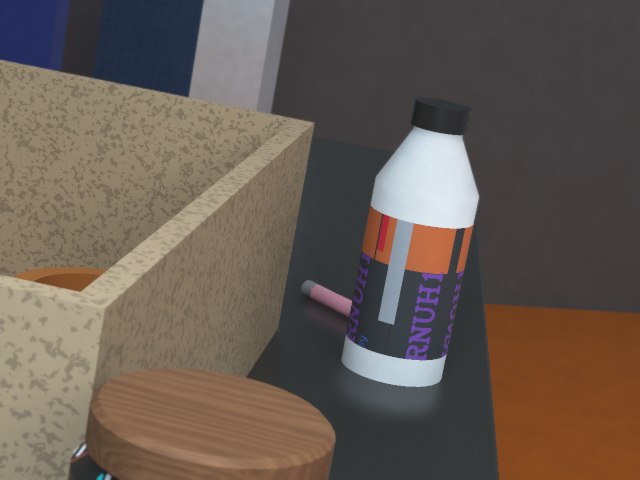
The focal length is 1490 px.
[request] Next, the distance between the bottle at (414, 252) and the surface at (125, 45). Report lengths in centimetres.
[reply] roughly 217 cm
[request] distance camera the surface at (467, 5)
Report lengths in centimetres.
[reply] roughly 331 cm
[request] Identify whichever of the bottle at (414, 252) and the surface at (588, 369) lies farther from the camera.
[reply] the surface at (588, 369)
